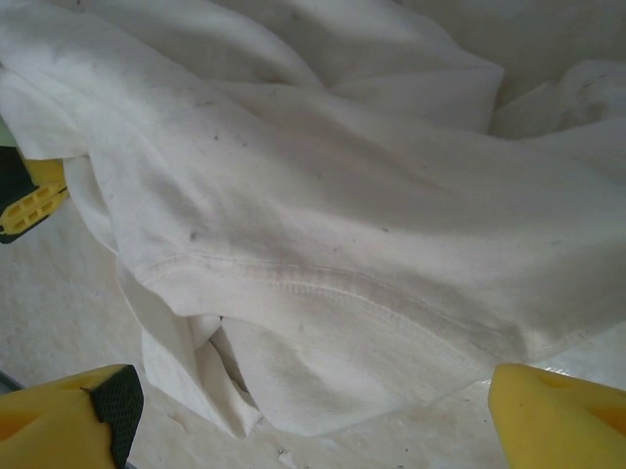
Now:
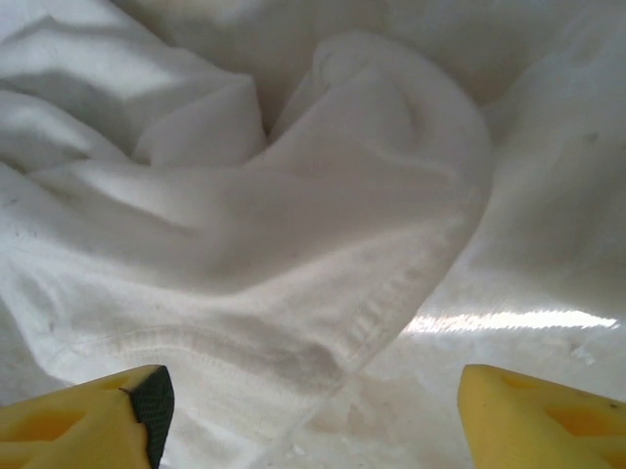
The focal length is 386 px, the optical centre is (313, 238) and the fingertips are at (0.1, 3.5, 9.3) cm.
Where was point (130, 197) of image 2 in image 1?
[366, 133]
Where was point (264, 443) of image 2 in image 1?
[416, 402]
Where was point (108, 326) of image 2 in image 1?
[273, 253]
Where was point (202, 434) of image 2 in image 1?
[314, 382]
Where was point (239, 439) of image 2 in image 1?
[380, 393]
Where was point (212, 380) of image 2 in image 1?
[379, 332]
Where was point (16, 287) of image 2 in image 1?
[147, 187]
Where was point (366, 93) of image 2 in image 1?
out of view
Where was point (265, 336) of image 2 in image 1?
[462, 306]
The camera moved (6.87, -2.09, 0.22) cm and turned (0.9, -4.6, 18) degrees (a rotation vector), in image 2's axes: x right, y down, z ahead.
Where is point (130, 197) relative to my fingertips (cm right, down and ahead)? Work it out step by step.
In image 1: (366, 133)
Lens distortion: small
With the camera's turn undone = (366, 133) rotated by (-0.9, 4.6, -18) degrees = (363, 122)
Shift in x = 363 − 130 = 233 px
Pixels from centre = 363 − 313 = 50 px
Depth = (focal length × move right − pixels from centre × move ahead) ÷ shift = (386 × 6.87 − 50 × 0.22) ÷ 233 = (2651.82 − 11) ÷ 233 = 2640.82 ÷ 233 = 11.3 cm
Right of the camera = (x − centre x) × depth ÷ focal length = (130 − 313) × 11.3 ÷ 386 = -5.4 cm
Down from the camera = (y − centre y) × depth ÷ focal length = (197 − 238) × 11.3 ÷ 386 = -1.2 cm
From the fingertips = (right, down, depth) − fingertips = (-5.4, -1.2, 11.3) − (0.1, 3.5, 9.3) = (-5.5, -4.7, 2.0) cm
Between the fingers? no
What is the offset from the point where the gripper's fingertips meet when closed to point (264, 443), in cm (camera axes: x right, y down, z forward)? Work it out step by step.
In image 1: (416, 402)
Lens distortion: small
With the camera's turn undone = (416, 402) rotated by (-0.9, 4.6, -18) degrees = (499, 368)
Shift in x = 499 − 264 = 235 px
Pixels from centre = 499 − 313 = 186 px
Depth = (focal length × move right − pixels from centre × move ahead) ÷ shift = (386 × 6.87 − 186 × 0.22) ÷ 235 = (2651.82 − 40.92) ÷ 235 = 2610.9 ÷ 235 = 11.1 cm
Right of the camera = (x − centre x) × depth ÷ focal length = (264 − 313) × 11.1 ÷ 386 = -1.4 cm
Down from the camera = (y − centre y) × depth ÷ focal length = (443 − 238) × 11.1 ÷ 386 = 5.9 cm
From the fingertips = (right, down, depth) − fingertips = (-1.4, 5.9, 11.1) − (0.1, 3.5, 9.3) = (-1.5, 2.4, 1.8) cm
Between the fingers? no
